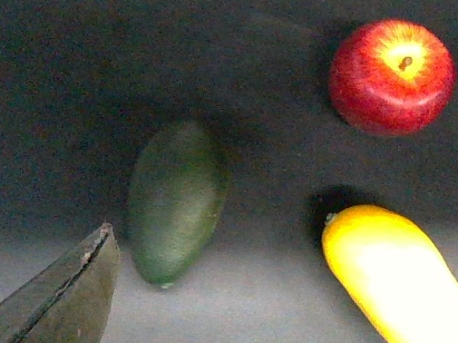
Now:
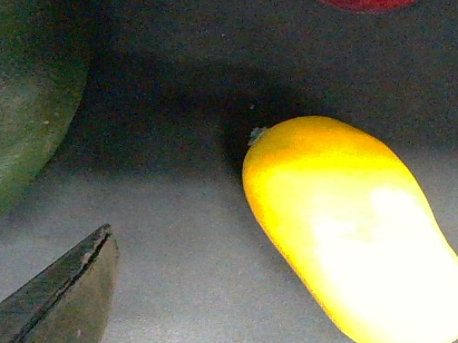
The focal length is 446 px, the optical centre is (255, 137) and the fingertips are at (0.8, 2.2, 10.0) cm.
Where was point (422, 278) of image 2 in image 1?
[444, 306]
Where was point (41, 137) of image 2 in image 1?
[212, 224]
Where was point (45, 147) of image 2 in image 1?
[211, 230]
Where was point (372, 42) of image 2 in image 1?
[398, 155]
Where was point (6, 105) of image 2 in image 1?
[198, 205]
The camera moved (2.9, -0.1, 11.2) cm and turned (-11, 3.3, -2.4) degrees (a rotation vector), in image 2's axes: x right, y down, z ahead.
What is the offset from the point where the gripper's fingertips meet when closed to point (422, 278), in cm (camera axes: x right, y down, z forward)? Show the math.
In image 1: (444, 306)
Lens distortion: small
Corrected for the turn = (444, 306) rotated by (11, -3.3, 2.4) degrees = (401, 218)
Shift in y = 218 - 278 = -60 px
Pixels from centre = 218 - 137 = 81 px
Depth = (focal length * move down - pixels from centre * move ahead) / shift = (446 * (-0.1) - 81 * 11.2) / (-60) = (-44.6 - 907.2) / (-60) = -951.8 / (-60) = 15.9 cm
Right of the camera = (x - centre x) * depth / focal length = (422 - 255) * 15.9 / 446 = 6.0 cm
Down from the camera = (y - centre y) * depth / focal length = (278 - 137) * 15.9 / 446 = 5.0 cm
From the fingertips = (right, down, depth) - fingertips = (6.0, 5.0, 15.9) - (0.8, 2.2, 10.0) = (5.2, 2.8, 5.9) cm
Would the fingertips close on that exact spot? no
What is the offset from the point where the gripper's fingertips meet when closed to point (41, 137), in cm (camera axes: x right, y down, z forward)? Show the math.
In image 1: (212, 224)
Lens distortion: small
Corrected for the turn = (212, 224) rotated by (11, -3.3, 2.4) degrees = (185, 135)
Shift in x = 185 - 41 = 144 px
Pixels from centre = 185 - 255 = -70 px
Depth = (focal length * move right - pixels from centre * move ahead) / shift = (446 * 2.9 - (-70) * 11.2) / 144 = (1293.4 - (-784)) / 144 = 2077.4 / 144 = 14.4 cm
Right of the camera = (x - centre x) * depth / focal length = (41 - 255) * 14.4 / 446 = -6.9 cm
Down from the camera = (y - centre y) * depth / focal length = (137 - 137) * 14.4 / 446 = 0.0 cm
From the fingertips = (right, down, depth) - fingertips = (-6.9, 0.0, 14.4) - (0.8, 2.2, 10.0) = (-7.7, -2.2, 4.4) cm
Would the fingertips close on that exact spot? no
